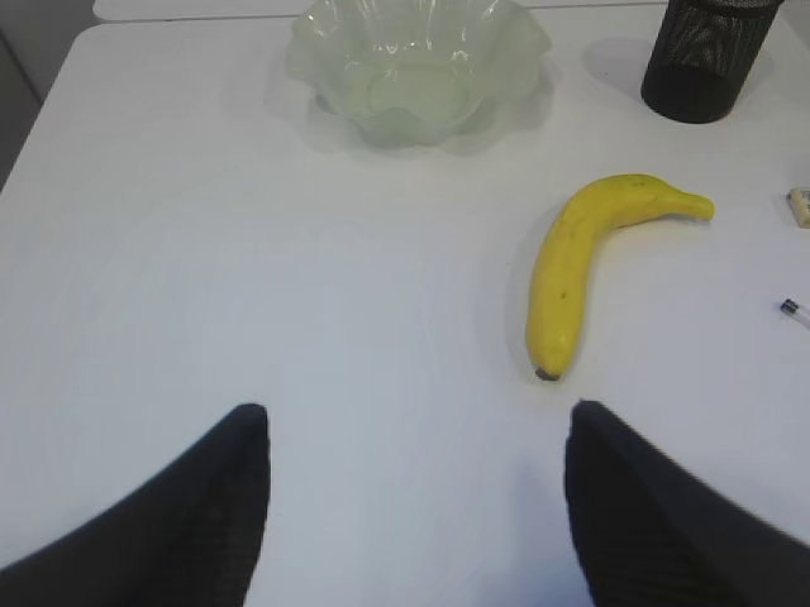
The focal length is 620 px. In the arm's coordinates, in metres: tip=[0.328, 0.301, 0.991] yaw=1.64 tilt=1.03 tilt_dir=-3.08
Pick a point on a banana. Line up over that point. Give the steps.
Banana: pixel (584, 271)
Where the gripper would land: below the picture
Offset right in the picture: about 0.114 m
Offset up in the picture: about 0.204 m
Picture right, in the arm's axes = (cos(yaw), sin(yaw)) = (cos(1.64), sin(1.64)) = (-0.069, 0.998)
Picture up, in the arm's axes = (-sin(yaw), cos(yaw)) = (-0.998, -0.069)
Move = offset right * picture right + offset up * picture up = 0.114 * (-0.069, 0.998) + 0.204 * (-0.998, -0.069) = (-0.211, 0.100) m
Target = tip + move = (0.328, 0.301) + (-0.211, 0.100) = (0.117, 0.401) m
Length of the move = sqrt((-0.211)^2 + 0.100^2) = 0.233 m
Lined up before the move (within 0.02 m)? 0.233 >= 0.02, so no
